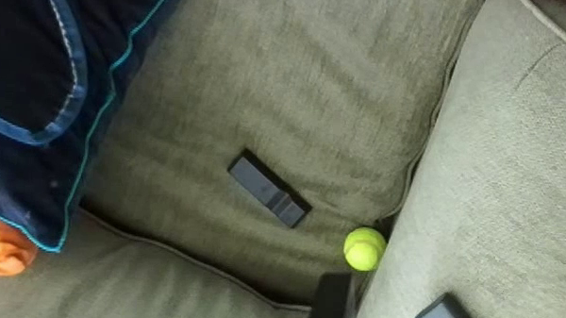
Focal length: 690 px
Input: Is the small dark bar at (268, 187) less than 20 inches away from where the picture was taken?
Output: no
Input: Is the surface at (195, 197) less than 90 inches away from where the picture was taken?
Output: yes
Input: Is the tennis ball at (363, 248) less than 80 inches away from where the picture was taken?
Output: yes
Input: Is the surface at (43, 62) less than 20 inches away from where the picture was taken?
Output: no
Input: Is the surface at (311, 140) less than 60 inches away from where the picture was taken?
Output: yes
